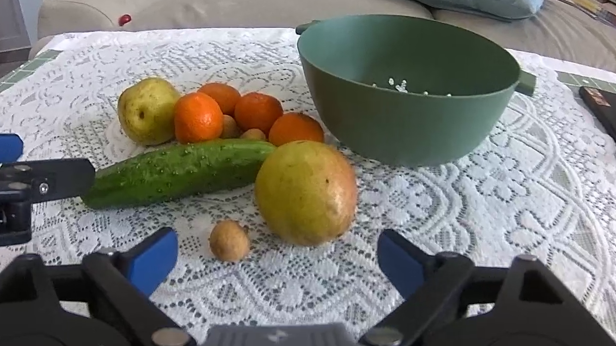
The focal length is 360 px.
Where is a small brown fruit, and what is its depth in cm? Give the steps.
Pixel: (228, 241)
Opposite edges: (229, 220), (229, 261)
Size in pixels = 261 - 220 = 41 px
Physical size ≈ 2.6 cm
Distance = focal length * physical size / size in pixels = 360 * 2.6 / 41 = 22.8 cm
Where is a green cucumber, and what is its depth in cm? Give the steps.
Pixel: (177, 171)
Opposite edges: (173, 145), (183, 197)
Size in pixels = sqrt((183 - 173)^2 + (197 - 145)^2) = 53 px
Physical size ≈ 3.9 cm
Distance = focal length * physical size / size in pixels = 360 * 3.9 / 53 = 26.5 cm
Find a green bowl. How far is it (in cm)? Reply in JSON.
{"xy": [462, 79], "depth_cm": 33.9}
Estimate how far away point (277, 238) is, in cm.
23.9
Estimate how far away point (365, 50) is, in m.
0.377
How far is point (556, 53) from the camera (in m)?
0.535
